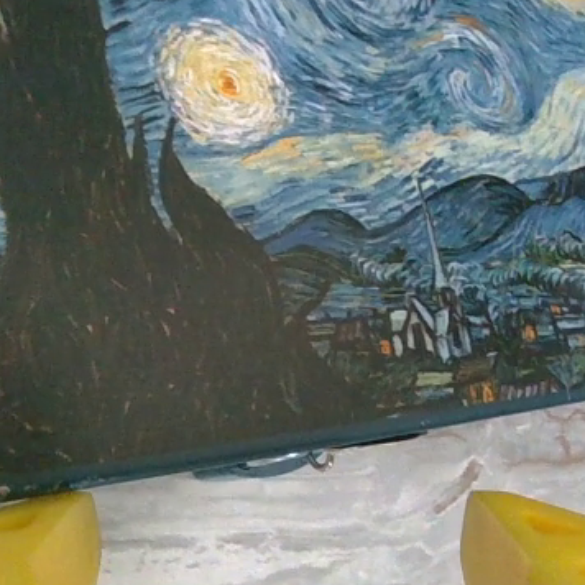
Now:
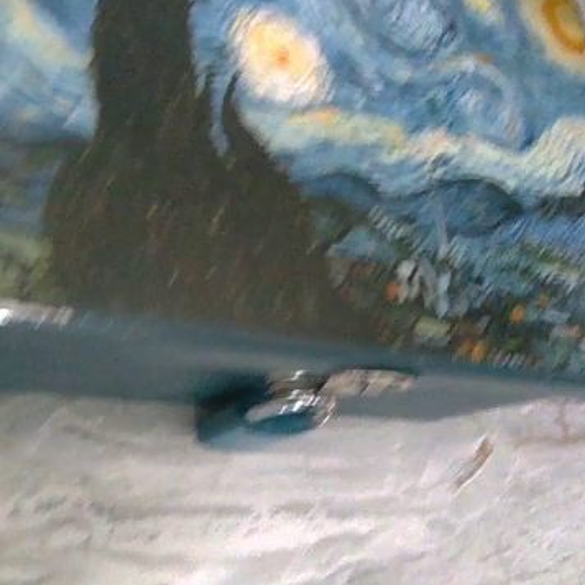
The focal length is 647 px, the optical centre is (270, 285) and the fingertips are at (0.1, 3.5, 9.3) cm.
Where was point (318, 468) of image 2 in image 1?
[276, 495]
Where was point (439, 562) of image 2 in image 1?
out of view
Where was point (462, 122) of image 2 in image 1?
[450, 111]
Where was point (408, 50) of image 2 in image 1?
[379, 32]
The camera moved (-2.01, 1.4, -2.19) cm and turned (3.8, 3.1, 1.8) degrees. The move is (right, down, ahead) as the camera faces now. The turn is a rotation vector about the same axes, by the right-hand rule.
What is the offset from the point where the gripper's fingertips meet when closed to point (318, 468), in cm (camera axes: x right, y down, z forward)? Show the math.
In image 1: (276, 495)
Lens distortion: small
Corrected for the turn = (276, 495) rotated by (-3.8, -3.1, -1.8) degrees = (248, 544)
Shift in y = 544 - 468 = 76 px
Pixels from centre = 544 - 285 = 259 px
Depth = (focal length * move down - pixels from centre * move ahead) / shift = (647 * 1.4 - 259 * (-2.19)) / 76 = (905.8 - (-567.21)) / 76 = 1473.01 / 76 = 19.4 cm
Right of the camera = (x - centre x) * depth / focal length = (318 - 270) * 19.4 / 647 = 1.4 cm
Down from the camera = (y - centre y) * depth / focal length = (468 - 285) * 19.4 / 647 = 5.5 cm
From the fingertips = (right, down, depth) - fingertips = (1.4, 5.5, 19.4) - (0.1, 3.5, 9.3) = (1.3, 2.0, 10.1) cm
Between the fingers? no
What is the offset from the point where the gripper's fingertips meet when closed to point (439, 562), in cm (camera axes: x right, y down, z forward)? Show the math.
In image 1: out of view, so can't triangulate
Depth ~ 20.3 cm
Right of the camera = (x - centre x) * depth / focal length = (439 - 270) * 20.3 / 647 = 5.3 cm
Down from the camera = (y - centre y) * depth / focal length = (562 - 285) * 20.3 / 647 = 8.7 cm
From the fingertips = (right, down, depth) - fingertips = (5.3, 8.7, 20.3) - (0.1, 3.5, 9.3) = (5.2, 5.2, 11.0) cm
Between the fingers? no
